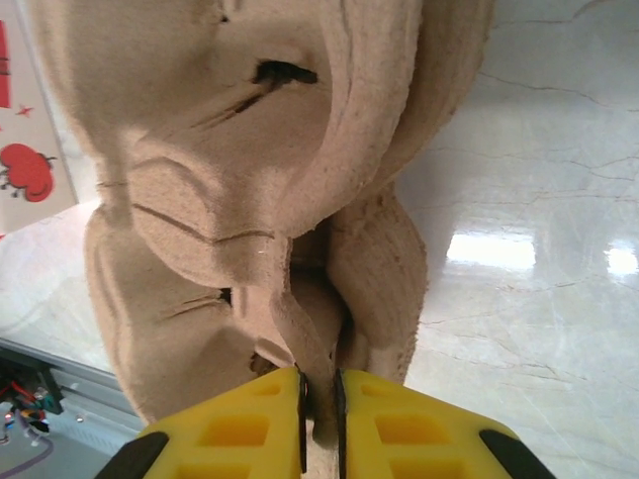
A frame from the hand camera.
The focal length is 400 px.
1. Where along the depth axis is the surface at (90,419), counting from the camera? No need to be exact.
Approximately 42cm
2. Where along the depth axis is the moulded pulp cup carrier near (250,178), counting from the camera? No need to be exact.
Approximately 8cm
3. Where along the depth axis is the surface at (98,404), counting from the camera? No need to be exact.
Approximately 40cm
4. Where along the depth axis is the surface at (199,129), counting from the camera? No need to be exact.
Approximately 10cm
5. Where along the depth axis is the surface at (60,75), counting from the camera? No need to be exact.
Approximately 10cm
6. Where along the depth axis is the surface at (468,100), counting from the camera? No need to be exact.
Approximately 15cm
